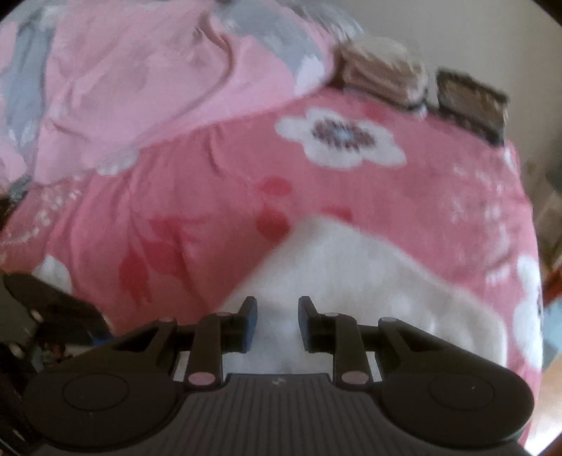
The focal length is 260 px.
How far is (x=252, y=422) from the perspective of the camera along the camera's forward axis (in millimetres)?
43

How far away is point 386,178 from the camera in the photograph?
38.6 cm

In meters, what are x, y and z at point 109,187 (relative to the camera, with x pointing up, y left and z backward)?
(0.087, 0.267, -0.341)

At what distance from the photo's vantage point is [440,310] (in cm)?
17.2

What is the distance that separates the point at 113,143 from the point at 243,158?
24.1 cm

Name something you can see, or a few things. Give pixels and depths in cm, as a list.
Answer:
- fleece [369, 281]: 19.8 cm

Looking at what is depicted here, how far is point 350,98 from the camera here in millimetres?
658

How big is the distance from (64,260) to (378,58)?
0.824 meters

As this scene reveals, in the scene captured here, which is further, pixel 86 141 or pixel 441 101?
pixel 441 101

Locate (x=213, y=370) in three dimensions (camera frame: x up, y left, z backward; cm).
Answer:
(-3.4, 1.8, -6.3)

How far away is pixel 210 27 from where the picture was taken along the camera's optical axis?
44.7cm

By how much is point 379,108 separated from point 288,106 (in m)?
0.276

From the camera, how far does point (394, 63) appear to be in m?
0.545

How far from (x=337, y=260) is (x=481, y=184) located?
1.349ft

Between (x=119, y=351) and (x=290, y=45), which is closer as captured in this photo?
(x=119, y=351)

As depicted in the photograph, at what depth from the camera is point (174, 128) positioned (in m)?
0.420

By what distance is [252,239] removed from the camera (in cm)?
28.8

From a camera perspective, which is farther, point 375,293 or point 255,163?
point 255,163
